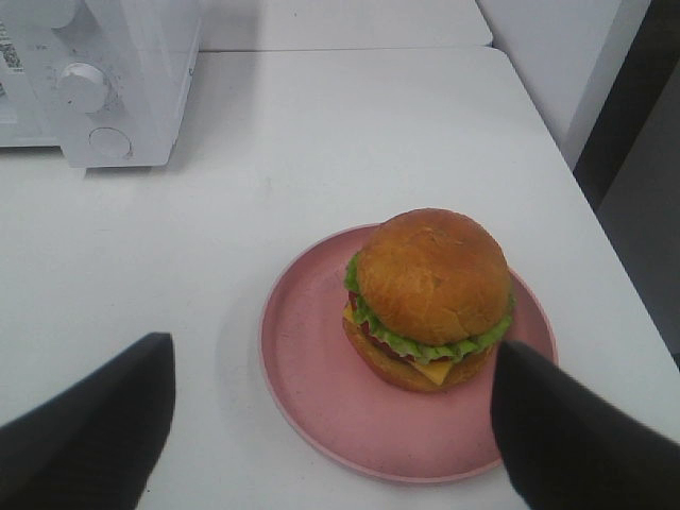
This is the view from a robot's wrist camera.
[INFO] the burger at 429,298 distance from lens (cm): 31.5
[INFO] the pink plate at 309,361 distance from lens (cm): 37.7
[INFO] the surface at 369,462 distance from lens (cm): 33.0
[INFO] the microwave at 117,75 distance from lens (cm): 43.9
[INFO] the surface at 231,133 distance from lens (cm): 56.8
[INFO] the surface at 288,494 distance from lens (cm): 32.4
